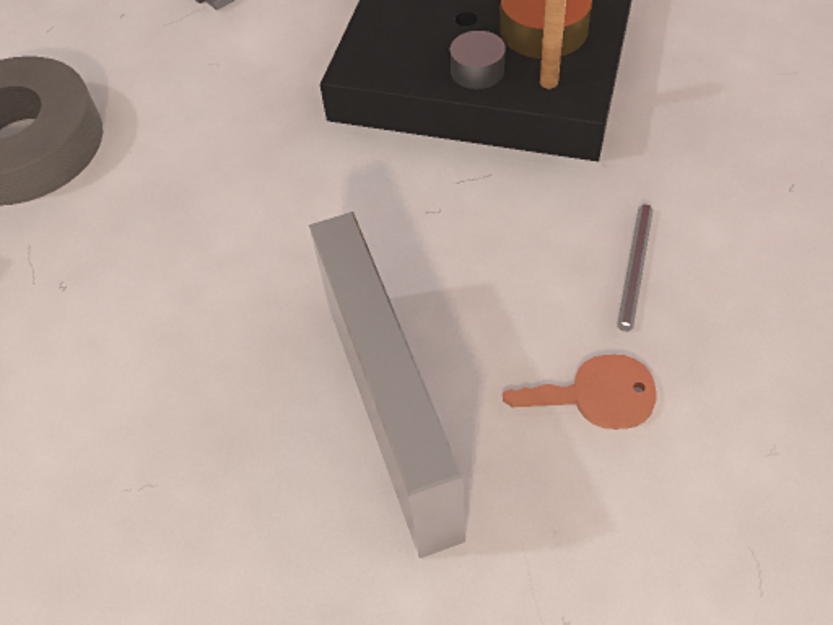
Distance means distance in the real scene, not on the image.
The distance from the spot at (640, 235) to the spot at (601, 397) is 7.2 cm.
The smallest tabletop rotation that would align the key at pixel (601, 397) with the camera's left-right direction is 1 degree.
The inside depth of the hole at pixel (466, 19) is 0.5 cm.
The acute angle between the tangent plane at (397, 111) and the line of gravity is 0 degrees.
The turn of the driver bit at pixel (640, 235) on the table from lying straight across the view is 74 degrees.
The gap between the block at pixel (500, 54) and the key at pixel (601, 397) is 9.4 cm.
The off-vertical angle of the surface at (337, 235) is 90 degrees.
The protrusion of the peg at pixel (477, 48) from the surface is 1.1 cm.
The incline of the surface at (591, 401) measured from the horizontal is 1 degree.
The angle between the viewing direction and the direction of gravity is 34 degrees.
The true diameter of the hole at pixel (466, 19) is 1.0 cm.
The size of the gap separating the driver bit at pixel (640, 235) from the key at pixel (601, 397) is 1.2 cm.
